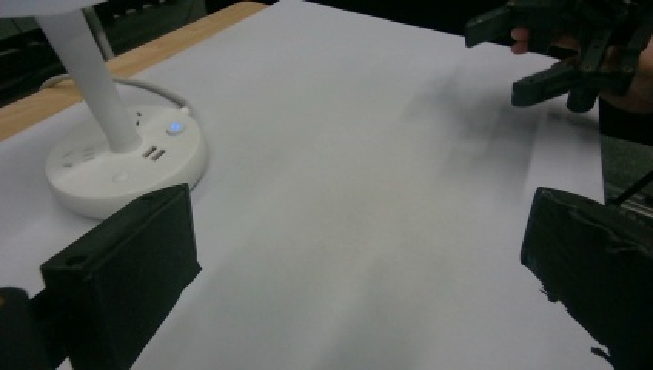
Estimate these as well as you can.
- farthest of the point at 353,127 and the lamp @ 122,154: point at 353,127
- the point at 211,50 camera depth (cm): 45
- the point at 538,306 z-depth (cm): 22
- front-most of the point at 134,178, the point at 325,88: point at 134,178
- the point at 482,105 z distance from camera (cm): 38
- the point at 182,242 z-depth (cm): 8
